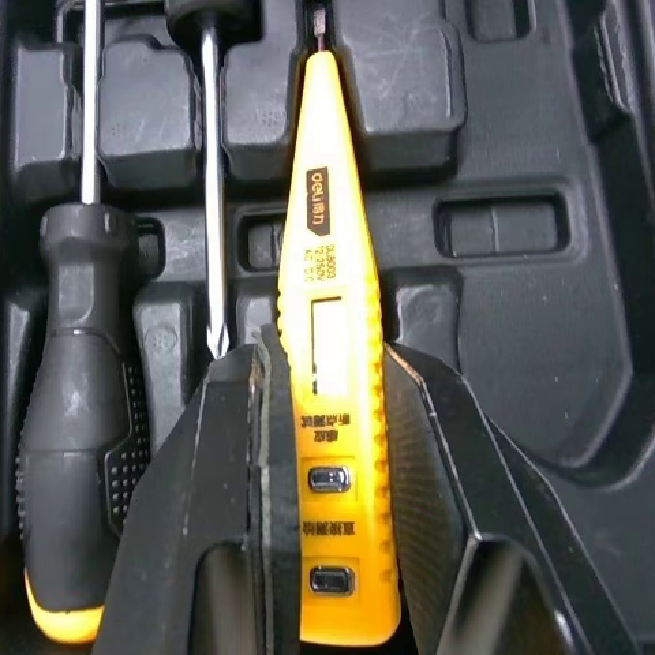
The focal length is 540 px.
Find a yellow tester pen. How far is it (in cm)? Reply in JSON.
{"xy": [329, 285], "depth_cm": 9.9}
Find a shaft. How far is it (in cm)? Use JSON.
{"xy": [214, 167], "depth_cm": 11.6}
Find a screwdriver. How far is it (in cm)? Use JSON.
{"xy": [81, 463], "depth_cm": 10.2}
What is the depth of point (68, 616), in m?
0.098
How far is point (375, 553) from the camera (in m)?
0.086
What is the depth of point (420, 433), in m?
0.072
